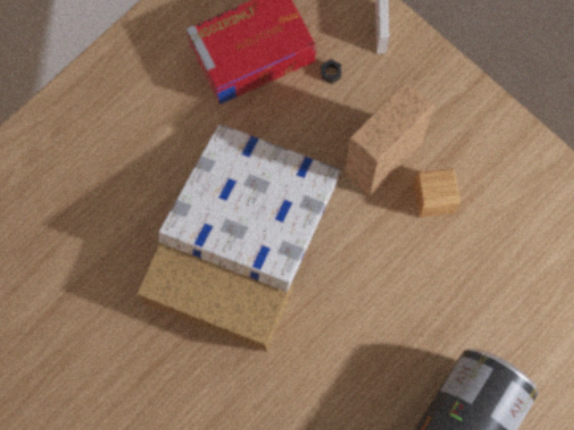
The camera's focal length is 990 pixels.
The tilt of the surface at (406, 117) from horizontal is 0 degrees.
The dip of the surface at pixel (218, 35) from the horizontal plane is 0 degrees.
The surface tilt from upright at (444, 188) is 90 degrees.
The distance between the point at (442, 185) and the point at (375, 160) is 87 millimetres.
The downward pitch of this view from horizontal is 73 degrees.
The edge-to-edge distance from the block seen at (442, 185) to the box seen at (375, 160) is 22 millimetres.
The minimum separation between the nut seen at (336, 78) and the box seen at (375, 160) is 69 millimetres.
